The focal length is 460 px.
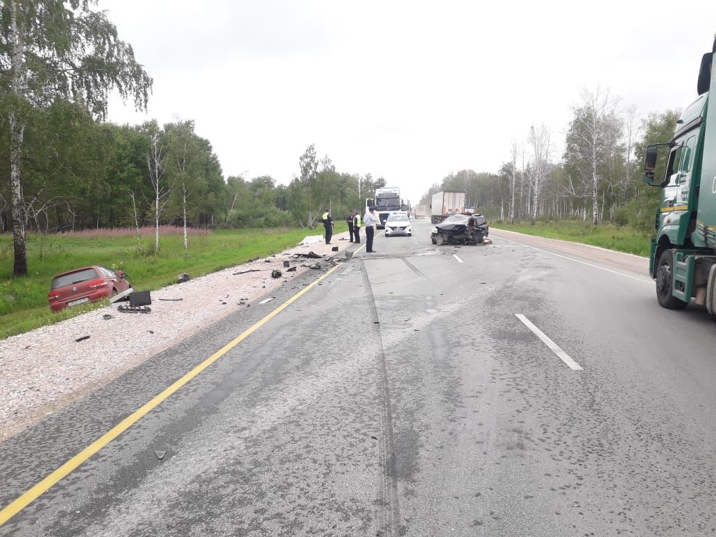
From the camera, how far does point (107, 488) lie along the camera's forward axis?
3.03 metres

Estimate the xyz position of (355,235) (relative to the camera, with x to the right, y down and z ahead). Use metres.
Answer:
(-0.15, -2.04, 28.69)

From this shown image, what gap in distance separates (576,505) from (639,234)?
2912 centimetres

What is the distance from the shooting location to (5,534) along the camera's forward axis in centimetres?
261

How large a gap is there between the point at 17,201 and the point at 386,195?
2933 cm

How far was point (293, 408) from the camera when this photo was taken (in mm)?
4277

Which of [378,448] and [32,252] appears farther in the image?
[32,252]

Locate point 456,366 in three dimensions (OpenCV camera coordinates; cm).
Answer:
(116, 115, 544)

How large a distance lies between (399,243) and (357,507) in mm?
24522

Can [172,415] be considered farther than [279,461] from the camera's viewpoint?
Yes

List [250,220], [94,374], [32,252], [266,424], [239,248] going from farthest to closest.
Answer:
[250,220] → [239,248] → [32,252] → [94,374] → [266,424]

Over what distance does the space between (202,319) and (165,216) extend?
26159 mm

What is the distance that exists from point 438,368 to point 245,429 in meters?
2.40

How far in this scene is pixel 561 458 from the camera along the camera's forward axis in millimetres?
3326

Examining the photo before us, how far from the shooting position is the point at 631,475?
10.2 feet

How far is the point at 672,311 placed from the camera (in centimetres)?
844

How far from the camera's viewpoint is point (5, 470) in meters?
3.32

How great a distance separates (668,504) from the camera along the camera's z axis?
278cm

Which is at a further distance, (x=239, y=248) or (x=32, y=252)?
(x=239, y=248)

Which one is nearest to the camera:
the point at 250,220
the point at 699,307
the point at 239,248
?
the point at 699,307

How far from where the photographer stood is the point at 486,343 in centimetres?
646

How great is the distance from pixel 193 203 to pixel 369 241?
16.7m

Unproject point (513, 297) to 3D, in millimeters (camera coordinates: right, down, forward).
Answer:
(3347, 621, 10016)
